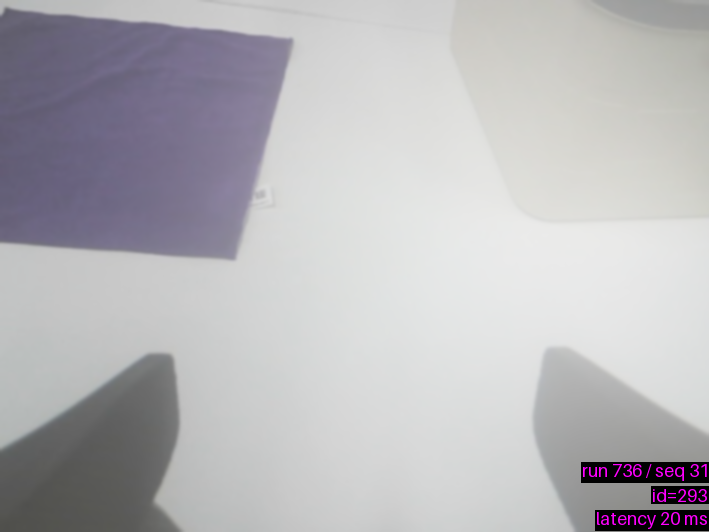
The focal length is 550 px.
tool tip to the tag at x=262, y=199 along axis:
0.36 m
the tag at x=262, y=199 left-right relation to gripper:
left
